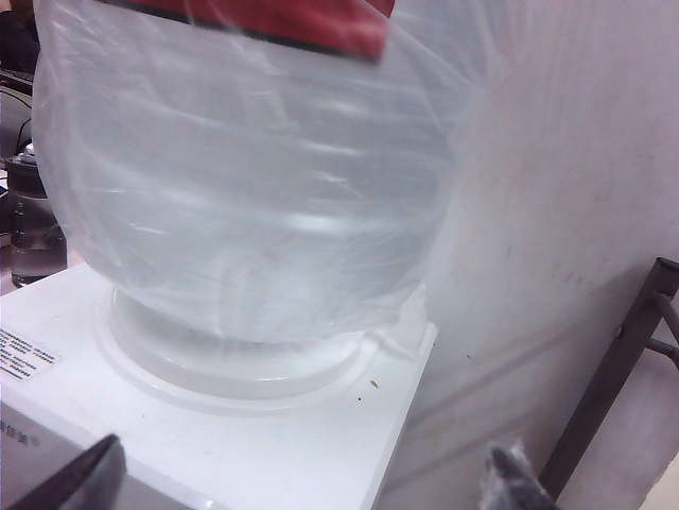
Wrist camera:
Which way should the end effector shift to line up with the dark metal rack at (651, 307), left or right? Right.
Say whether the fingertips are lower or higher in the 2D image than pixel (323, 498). Higher.
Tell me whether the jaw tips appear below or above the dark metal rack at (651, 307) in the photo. Below.
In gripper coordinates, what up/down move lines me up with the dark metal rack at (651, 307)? Down by 15.3 centimeters.
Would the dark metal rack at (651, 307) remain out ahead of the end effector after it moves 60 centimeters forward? Nope.
